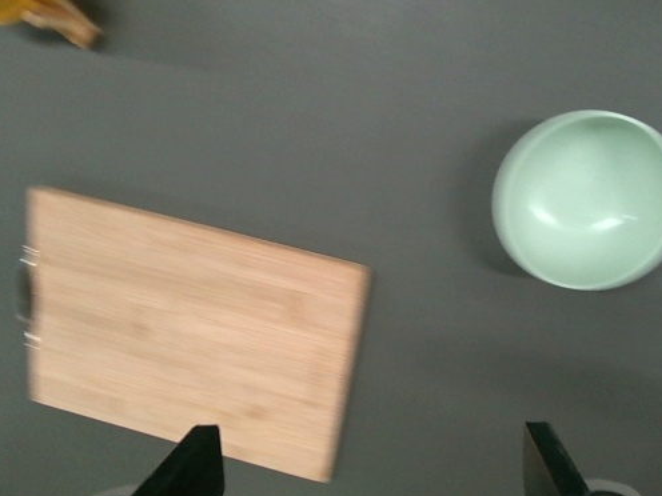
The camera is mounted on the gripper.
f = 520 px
### Please tell me how long the cutting board is. Use a full sentence.
Judging from the image, the cutting board is about 347 mm long.

